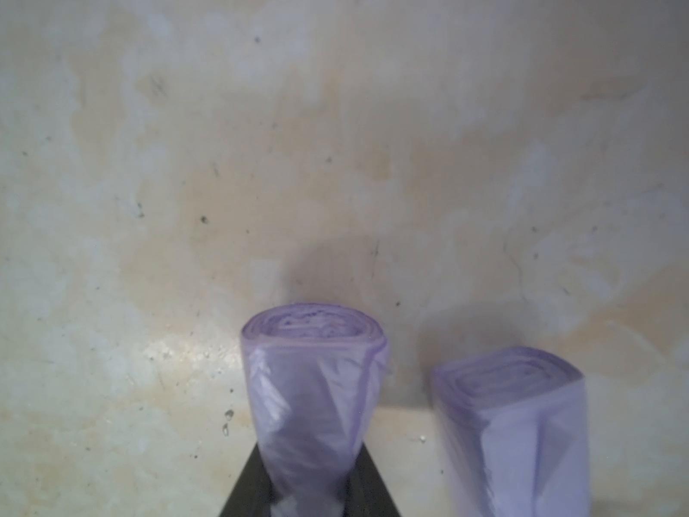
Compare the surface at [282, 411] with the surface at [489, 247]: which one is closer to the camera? The surface at [282, 411].
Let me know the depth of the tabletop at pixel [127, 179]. 8.3 cm.
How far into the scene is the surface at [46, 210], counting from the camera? 8.3 cm.
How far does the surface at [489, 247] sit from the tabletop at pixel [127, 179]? 11.3 cm.
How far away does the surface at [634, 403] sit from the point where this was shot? 11.1 cm.
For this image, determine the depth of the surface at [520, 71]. 8.5 cm.
